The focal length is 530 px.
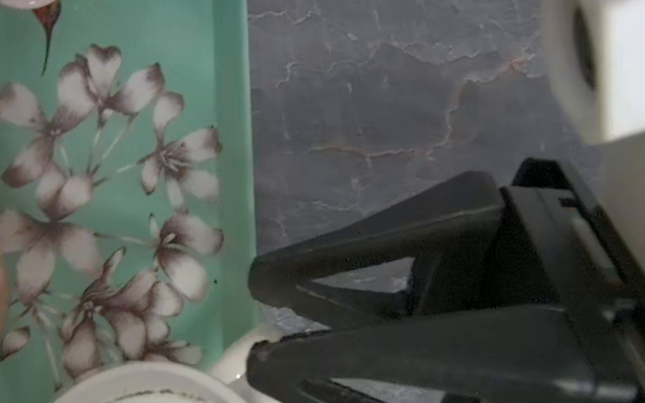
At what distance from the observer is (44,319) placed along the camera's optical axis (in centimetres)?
19.2

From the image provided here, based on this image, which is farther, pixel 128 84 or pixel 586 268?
pixel 128 84

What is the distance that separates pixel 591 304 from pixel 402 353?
4.5 cm

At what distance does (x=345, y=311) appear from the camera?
0.624ft

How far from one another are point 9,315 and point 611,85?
19.6 cm

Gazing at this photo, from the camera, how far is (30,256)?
19.6 centimetres

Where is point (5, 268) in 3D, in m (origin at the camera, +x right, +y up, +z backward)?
(-0.123, -0.023, -0.186)

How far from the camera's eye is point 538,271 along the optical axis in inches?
6.08

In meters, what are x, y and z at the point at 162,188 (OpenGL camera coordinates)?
(-0.071, 0.005, -0.229)

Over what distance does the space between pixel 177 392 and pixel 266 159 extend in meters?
0.142

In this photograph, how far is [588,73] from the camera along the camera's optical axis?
120mm

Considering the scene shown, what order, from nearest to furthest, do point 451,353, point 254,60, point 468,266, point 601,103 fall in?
point 601,103, point 451,353, point 468,266, point 254,60

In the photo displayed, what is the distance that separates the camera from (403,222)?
173 mm

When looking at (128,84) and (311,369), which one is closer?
(311,369)

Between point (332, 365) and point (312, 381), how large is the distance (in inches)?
0.62

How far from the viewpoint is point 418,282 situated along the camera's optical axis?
0.191 m

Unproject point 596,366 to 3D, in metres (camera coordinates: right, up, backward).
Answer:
(0.058, -0.035, -0.132)

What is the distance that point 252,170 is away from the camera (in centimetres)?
23.5

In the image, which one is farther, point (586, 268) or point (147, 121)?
point (147, 121)

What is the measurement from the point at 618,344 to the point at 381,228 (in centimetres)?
6.4

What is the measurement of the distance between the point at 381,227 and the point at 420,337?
0.132 feet

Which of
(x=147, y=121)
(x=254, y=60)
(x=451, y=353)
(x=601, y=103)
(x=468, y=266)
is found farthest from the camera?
(x=254, y=60)

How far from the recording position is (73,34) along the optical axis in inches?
9.01
